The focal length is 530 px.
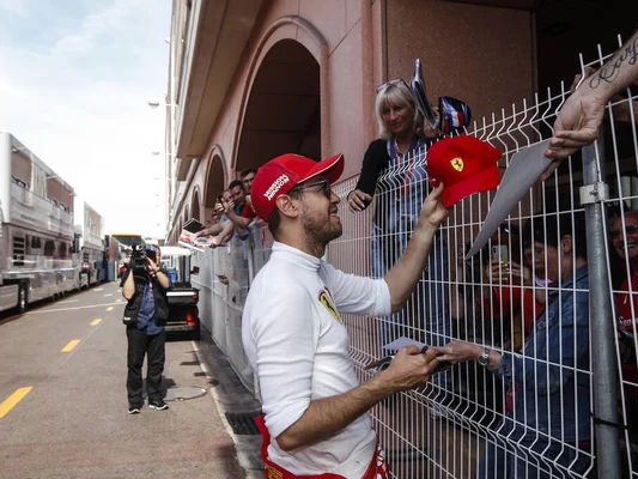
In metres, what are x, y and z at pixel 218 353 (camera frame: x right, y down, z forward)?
(-1.96, 2.22, 10.41)

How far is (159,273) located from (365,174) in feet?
14.1

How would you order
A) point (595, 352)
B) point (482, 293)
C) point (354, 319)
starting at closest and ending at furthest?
point (595, 352) < point (482, 293) < point (354, 319)

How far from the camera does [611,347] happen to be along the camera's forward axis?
5.26ft

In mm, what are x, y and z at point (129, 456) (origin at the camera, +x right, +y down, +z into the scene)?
(-1749, 2010, 4955)

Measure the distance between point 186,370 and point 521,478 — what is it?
7469 mm

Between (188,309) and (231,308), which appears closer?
(231,308)

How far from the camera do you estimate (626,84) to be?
57.5 inches

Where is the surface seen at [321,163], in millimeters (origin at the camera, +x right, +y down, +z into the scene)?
(9, -297, 2090)

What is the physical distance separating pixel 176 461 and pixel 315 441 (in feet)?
11.9

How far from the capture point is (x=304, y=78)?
28.3ft

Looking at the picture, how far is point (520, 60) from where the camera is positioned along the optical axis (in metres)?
4.54

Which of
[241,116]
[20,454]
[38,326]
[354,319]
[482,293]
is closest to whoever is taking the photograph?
[482,293]

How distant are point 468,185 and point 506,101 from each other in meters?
2.66

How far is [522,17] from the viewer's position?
4.57m

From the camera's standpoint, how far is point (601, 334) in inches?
63.0

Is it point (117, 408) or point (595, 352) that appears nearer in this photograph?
point (595, 352)

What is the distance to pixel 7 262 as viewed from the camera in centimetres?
1630

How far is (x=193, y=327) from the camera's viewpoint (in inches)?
471

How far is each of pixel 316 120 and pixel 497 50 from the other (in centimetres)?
630

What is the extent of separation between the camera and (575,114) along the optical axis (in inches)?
62.4

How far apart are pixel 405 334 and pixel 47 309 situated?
19673 mm

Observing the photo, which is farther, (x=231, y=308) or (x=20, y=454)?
(x=231, y=308)
